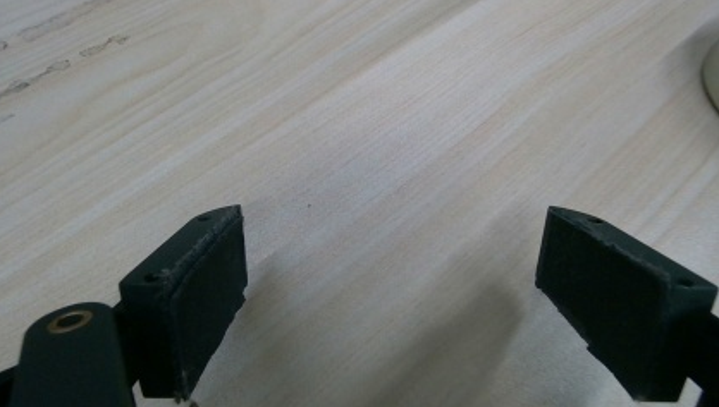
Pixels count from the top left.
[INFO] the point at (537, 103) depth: 13.8 centimetres
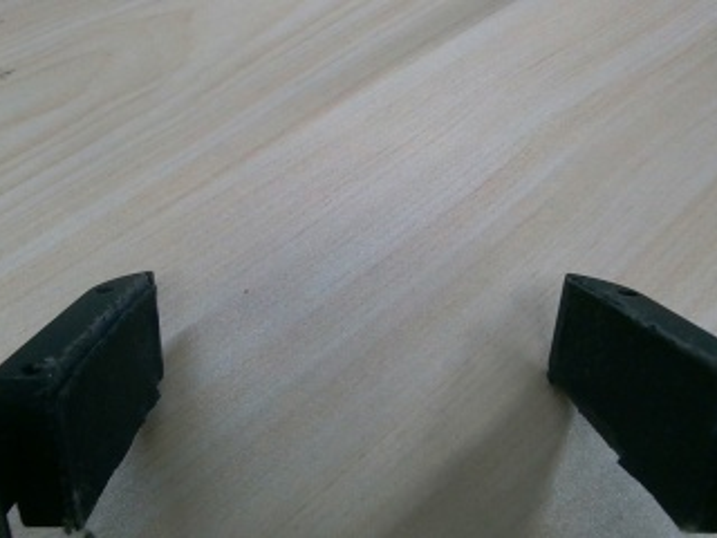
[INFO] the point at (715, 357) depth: 6.6 centimetres
